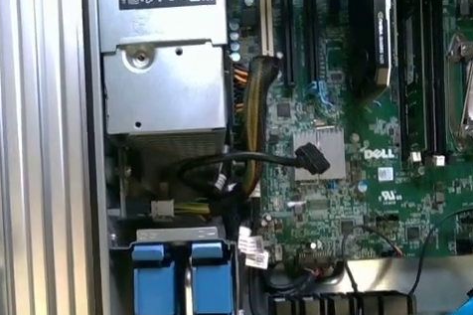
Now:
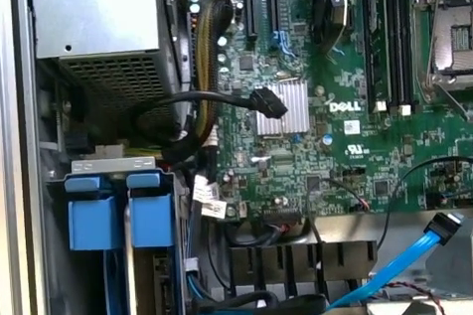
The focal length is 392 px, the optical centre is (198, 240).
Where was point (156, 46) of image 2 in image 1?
[223, 124]
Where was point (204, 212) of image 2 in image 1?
[248, 262]
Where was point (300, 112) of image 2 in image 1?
[336, 160]
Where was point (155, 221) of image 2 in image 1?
[216, 288]
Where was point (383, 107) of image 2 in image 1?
[418, 158]
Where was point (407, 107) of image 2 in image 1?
[442, 158]
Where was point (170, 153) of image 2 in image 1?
[217, 207]
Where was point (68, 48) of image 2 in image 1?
[137, 124]
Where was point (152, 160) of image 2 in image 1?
[214, 230]
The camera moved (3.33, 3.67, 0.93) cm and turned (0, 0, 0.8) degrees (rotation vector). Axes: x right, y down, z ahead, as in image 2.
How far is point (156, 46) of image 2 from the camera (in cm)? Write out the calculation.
In image 1: (223, 124)
Lens distortion: small
Without the rotation = (223, 124) rotated by (0, 0, -0.8) degrees = (221, 124)
Shift in y = 124 − 46 = 78 px
Pixels from centre = 124 − 240 = -116 px
Depth = (focal length × move down − pixels from centre × move ahead) ÷ shift = (392 × 3.67 − (-116) × 0.93) ÷ 78 = (1438.64 − (-107.88)) ÷ 78 = 1546.52 ÷ 78 = 19.8 cm
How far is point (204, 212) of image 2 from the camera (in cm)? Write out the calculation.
In image 1: (248, 262)
Lens distortion: small
Without the rotation = (248, 262) rotated by (0, 0, -0.8) degrees = (248, 261)
Shift in y = 261 − 212 = 49 px
Pixels from centre = 261 − 240 = 21 px
Depth = (focal length × move down − pixels from centre × move ahead) ÷ shift = (392 × 3.67 − 21 × 0.93) ÷ 49 = (1438.64 − 19.53) ÷ 49 = 1419.11 ÷ 49 = 29.0 cm
